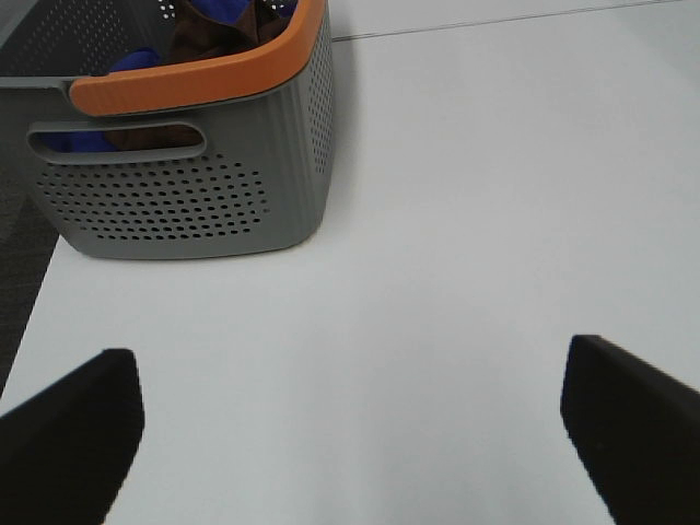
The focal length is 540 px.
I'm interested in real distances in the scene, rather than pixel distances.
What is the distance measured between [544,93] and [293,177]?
330mm

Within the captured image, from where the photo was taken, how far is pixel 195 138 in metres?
0.374

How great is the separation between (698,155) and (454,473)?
0.381 m

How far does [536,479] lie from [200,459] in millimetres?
216

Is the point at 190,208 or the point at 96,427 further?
the point at 190,208

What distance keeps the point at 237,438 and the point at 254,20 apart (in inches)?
14.54

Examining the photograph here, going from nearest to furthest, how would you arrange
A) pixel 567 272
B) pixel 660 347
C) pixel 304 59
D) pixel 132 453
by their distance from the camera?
pixel 132 453, pixel 304 59, pixel 660 347, pixel 567 272

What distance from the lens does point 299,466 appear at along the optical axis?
1.158 ft

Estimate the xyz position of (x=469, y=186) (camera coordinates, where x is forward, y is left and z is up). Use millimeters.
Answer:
(507, -114, 49)

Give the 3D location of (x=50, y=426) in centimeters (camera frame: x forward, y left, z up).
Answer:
(8.7, 4.8, -3.0)

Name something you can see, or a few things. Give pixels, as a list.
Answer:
- towel [224,22]

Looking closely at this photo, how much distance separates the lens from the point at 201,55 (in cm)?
47.3

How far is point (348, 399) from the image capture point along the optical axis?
1.245 ft

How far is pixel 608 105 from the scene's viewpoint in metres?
0.567

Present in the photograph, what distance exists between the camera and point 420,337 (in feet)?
1.334

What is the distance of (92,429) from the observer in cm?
10.0

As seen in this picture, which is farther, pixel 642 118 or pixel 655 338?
pixel 642 118

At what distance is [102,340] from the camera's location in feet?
1.412
